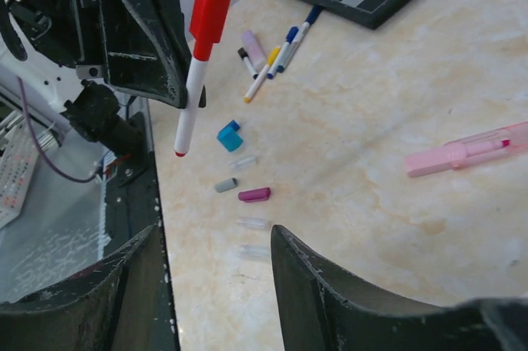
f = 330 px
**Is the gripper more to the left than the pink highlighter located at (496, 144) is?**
yes

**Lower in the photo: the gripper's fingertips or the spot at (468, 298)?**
the spot at (468, 298)

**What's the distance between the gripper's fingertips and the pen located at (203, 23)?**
9.6 centimetres

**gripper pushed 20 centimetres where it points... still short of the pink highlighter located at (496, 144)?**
no

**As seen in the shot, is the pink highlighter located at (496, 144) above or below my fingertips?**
above

